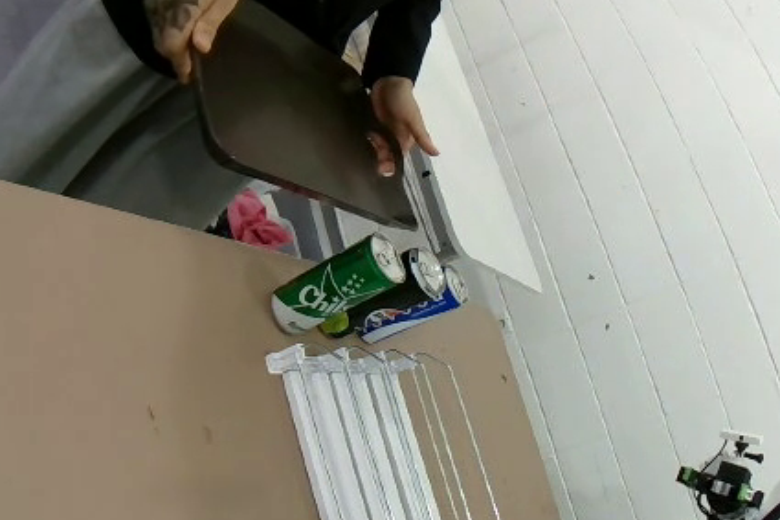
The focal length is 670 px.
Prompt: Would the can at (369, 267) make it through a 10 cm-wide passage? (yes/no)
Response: yes

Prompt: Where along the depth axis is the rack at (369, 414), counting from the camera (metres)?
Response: From where the picture was taken, the rack at (369, 414) is about 0.715 m away.

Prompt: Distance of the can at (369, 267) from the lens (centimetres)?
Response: Along the camera's viewing axis, the can at (369, 267) is 58.1 cm out.

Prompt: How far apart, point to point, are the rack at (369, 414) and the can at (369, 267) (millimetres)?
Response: Between the rack at (369, 414) and the can at (369, 267), the distance is 196 mm.

